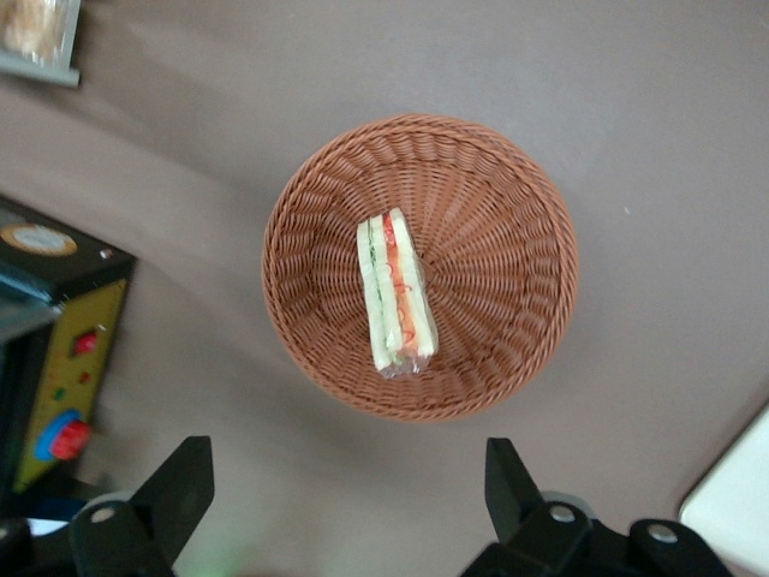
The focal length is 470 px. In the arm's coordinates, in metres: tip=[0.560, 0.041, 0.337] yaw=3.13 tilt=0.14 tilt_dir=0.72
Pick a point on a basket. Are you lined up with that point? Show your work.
Basket: pixel (505, 241)
Going straight down, the gripper lands at: (401, 281)
Gap right in the image ≈ 0.098 m
Gap up in the image ≈ 0.024 m
Image right, in the arm's axes = (cos(yaw), sin(yaw)) = (cos(3.13), sin(3.13)) = (-1.000, 0.012)
Image up, in the arm's axes = (-sin(yaw), cos(yaw)) = (-0.012, -1.000)
Move = gap right × image right + gap up × image up = 0.098 × (-1.000, 0.012) + 0.024 × (-0.012, -1.000) = (-0.098, -0.023) m
New position = tip + move = (0.560, 0.041) + (-0.098, -0.023) = (0.462, 0.018) m
Distance to move = √((-0.098)² + (-0.023)²) = 0.101 m
Lined up (within 0.02 m)? 0.101 ≥ 0.02, so no
